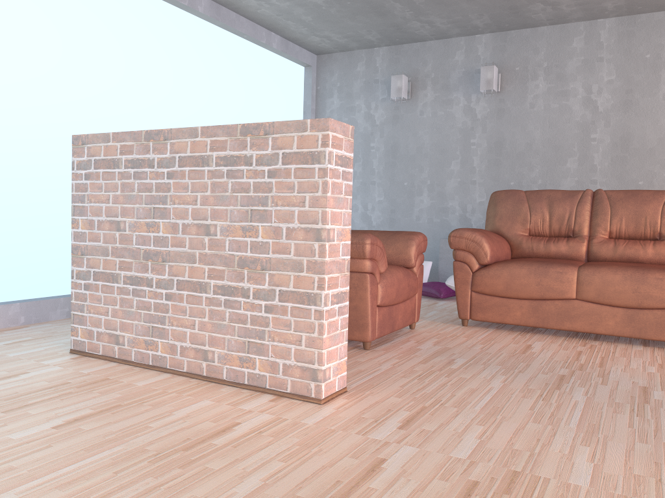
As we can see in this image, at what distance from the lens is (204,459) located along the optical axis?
1629 millimetres

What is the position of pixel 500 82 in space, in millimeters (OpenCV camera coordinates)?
(1556, -1544, 5337)

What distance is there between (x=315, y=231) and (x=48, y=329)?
2.09 metres

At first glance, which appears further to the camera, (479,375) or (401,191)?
(401,191)

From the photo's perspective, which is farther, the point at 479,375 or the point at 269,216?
the point at 479,375

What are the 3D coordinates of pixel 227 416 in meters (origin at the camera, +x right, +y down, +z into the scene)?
(-0.36, 0.58, 1.98)

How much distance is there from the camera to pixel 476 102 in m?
5.46

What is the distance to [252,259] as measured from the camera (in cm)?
227

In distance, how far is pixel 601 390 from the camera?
2.44 m

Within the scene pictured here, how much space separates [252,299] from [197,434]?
61 centimetres

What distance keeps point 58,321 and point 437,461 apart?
2.81 meters

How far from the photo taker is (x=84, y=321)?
276 cm

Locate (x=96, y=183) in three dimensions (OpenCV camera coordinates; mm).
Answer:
(-1101, -305, 2687)

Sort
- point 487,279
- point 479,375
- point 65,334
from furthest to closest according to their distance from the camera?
1. point 487,279
2. point 65,334
3. point 479,375

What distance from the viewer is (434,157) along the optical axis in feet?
18.6

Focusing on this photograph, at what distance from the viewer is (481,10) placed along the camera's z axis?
4803mm

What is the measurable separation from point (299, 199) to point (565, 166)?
146 inches

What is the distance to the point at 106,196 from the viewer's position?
2.66 metres

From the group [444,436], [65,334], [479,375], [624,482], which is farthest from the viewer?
[65,334]

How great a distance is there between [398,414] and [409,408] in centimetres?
8

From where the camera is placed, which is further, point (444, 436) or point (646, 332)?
point (646, 332)

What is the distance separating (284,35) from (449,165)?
6.74 feet

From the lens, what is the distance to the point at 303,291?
2.16 m
